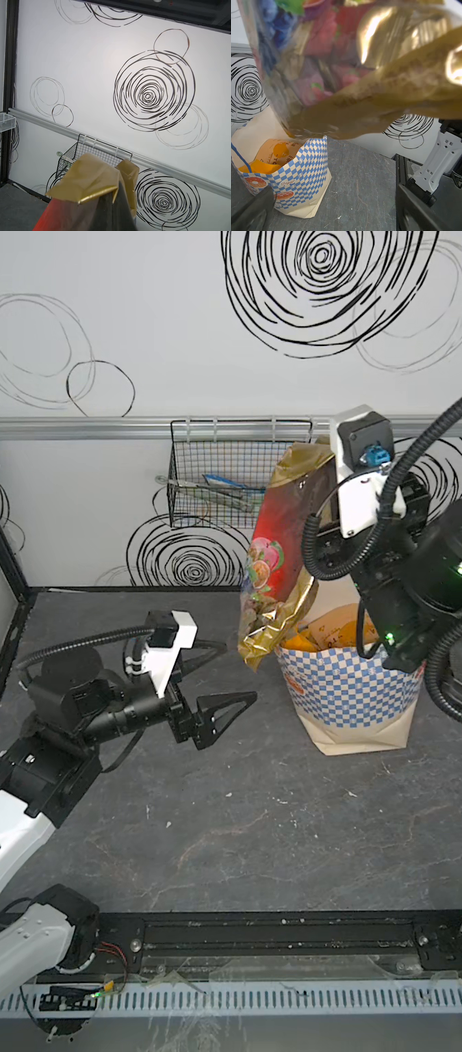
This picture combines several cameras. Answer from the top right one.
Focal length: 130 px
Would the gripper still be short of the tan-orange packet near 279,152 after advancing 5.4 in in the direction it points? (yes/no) Yes
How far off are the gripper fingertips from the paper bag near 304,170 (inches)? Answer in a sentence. The gap is 9.6 in.
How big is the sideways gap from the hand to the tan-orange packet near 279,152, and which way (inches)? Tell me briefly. Something like 7.7 in left.
